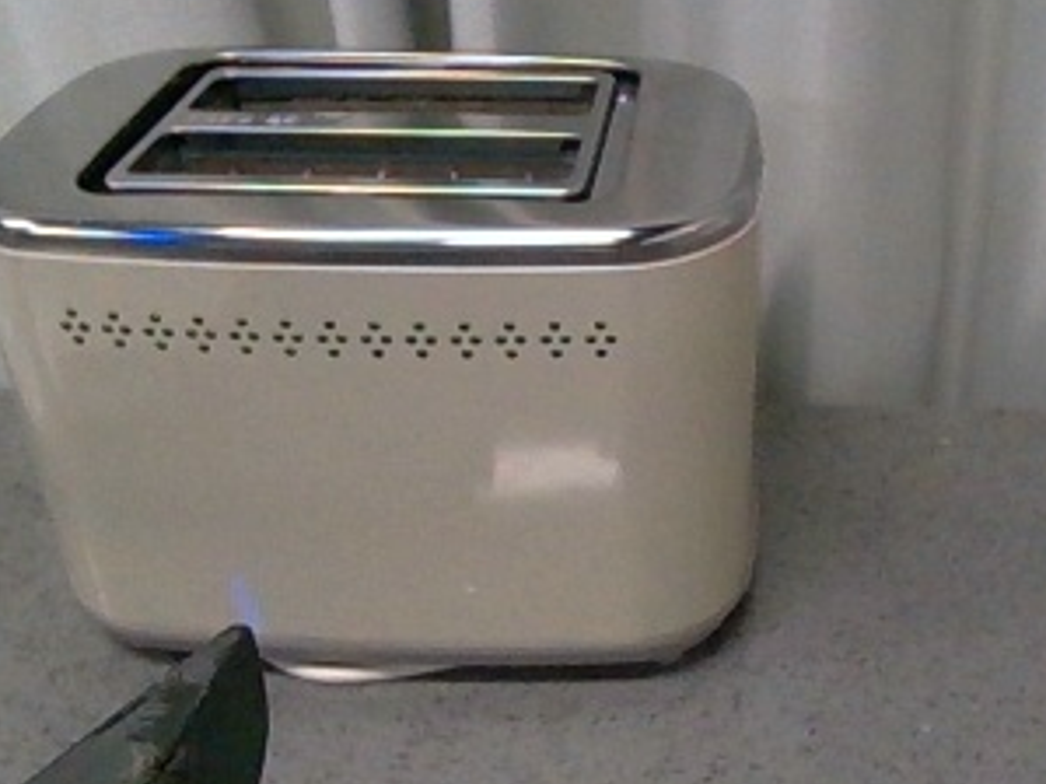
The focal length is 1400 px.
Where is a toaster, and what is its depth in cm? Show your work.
Position in the image: (379, 337)
Edge pixels: (3, 356), (752, 370)
Apparent size = √((752 − 3)² + (370 − 356)²) = 749 px
Real size ≈ 23.6 cm
Depth = focal length × real size / apparent size = 1400 × 23.6 / 749 = 44.1 cm
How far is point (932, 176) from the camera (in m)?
0.640
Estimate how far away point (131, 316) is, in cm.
41.7
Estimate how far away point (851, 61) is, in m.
0.588
